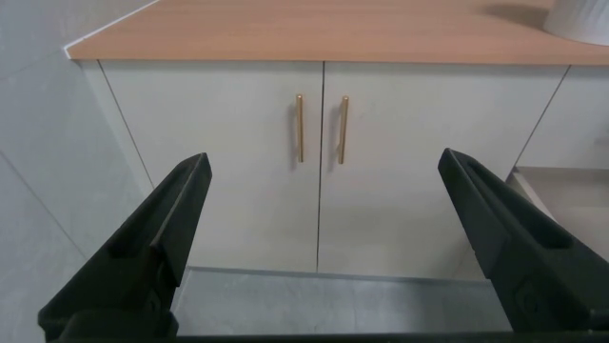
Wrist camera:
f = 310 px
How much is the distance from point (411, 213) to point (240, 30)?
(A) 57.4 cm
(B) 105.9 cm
(A) 57.4 cm
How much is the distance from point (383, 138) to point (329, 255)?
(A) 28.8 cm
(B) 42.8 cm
(B) 42.8 cm
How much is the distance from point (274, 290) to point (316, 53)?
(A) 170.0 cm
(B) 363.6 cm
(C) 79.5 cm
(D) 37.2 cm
(C) 79.5 cm
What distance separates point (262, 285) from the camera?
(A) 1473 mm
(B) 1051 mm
(B) 1051 mm
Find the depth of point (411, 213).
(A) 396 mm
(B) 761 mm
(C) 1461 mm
(B) 761 mm
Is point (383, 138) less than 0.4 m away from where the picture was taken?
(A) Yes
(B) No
(B) No
